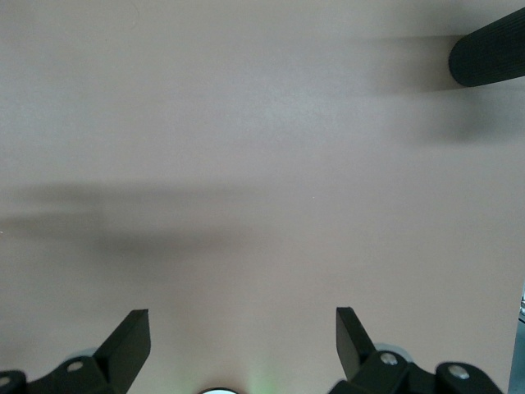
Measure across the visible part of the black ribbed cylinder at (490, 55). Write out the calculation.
Real span ≈ 8.9 cm
Endpoints: (484, 27), (497, 81)
Span in the image = sqrt((497 - 484)^2 + (81 - 27)^2) = 56 px
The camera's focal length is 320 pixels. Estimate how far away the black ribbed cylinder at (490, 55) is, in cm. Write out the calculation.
Distance from the camera = focal length * real span / span in the image = 320 * 8.9 / 56 = 50.9 cm
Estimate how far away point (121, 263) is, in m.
0.643
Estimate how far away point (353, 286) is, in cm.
67.6
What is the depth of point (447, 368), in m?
0.099
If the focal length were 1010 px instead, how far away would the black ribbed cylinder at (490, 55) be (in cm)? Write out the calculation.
Distance from the camera = focal length * real span / span in the image = 1010 * 8.9 / 56 = 160.5 cm
